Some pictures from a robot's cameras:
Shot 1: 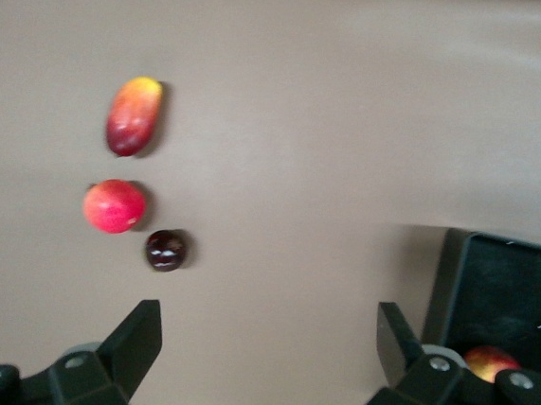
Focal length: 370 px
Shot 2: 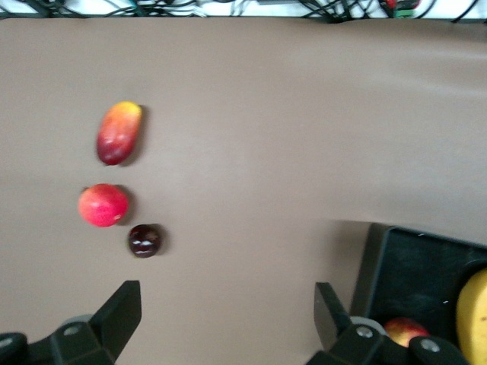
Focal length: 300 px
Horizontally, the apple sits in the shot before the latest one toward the right.
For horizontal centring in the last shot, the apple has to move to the left.
